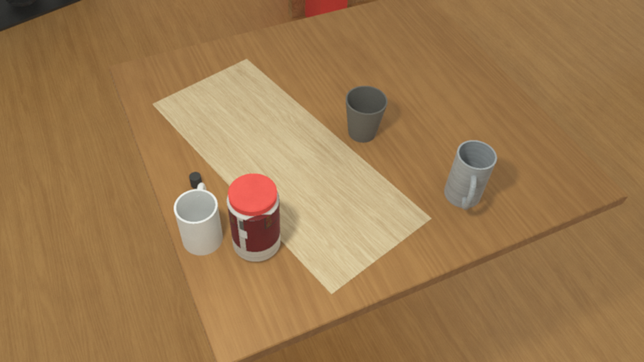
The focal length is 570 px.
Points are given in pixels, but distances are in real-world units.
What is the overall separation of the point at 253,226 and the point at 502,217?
1.509ft

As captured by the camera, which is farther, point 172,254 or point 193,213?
point 172,254

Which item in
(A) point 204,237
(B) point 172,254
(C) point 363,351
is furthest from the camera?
(B) point 172,254

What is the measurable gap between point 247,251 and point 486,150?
447 millimetres

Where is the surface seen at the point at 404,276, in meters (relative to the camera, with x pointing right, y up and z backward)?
(0.136, -0.159, -0.948)

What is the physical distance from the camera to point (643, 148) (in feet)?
6.69

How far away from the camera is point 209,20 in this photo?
7.894 feet

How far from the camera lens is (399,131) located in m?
1.16

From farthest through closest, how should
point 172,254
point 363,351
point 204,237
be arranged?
1. point 172,254
2. point 363,351
3. point 204,237

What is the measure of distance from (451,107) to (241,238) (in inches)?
22.16

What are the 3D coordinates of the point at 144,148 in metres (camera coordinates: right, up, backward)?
(-0.342, 0.063, -1.102)

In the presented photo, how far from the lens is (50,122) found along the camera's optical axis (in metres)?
2.00

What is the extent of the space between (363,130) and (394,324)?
693 millimetres

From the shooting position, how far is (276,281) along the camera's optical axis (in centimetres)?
93.3

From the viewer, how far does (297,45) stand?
1320 millimetres

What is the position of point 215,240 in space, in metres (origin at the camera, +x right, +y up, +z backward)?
(-0.175, -0.098, -0.947)

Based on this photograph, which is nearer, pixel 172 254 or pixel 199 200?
pixel 199 200

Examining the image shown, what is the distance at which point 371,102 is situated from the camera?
1.13 metres

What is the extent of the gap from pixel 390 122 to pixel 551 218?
1.182 ft

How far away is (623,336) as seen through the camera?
1580 millimetres

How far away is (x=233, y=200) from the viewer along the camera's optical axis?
853 millimetres

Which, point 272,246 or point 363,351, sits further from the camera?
point 363,351

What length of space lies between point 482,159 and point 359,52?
0.44m
